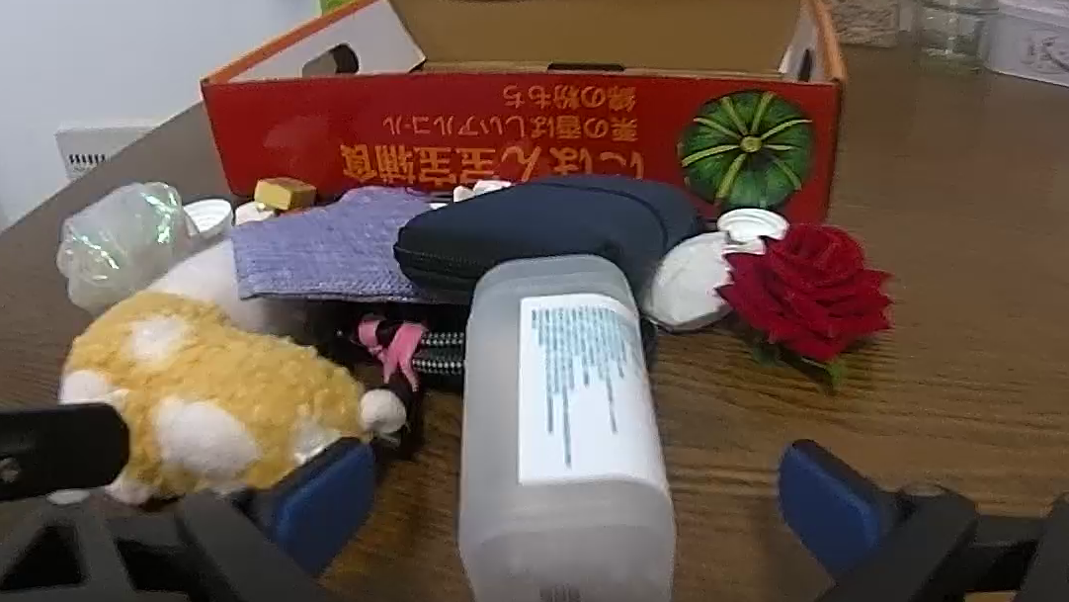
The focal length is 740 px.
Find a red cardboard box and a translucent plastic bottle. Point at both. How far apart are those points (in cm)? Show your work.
Red cardboard box: at (702, 85), depth ≈ 30.2 cm
Translucent plastic bottle: at (565, 504), depth ≈ 12.8 cm
Difference in the image plane ≈ 13.4 cm
Depth difference = 30.2 - 12.8 = 17.4 cm
Distance = √(difference in the image plane² + depth difference²) = √(13.4² + 17.4²) = 22.0 cm
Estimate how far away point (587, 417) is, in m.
0.143
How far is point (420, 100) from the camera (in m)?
0.336
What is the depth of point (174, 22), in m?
0.930
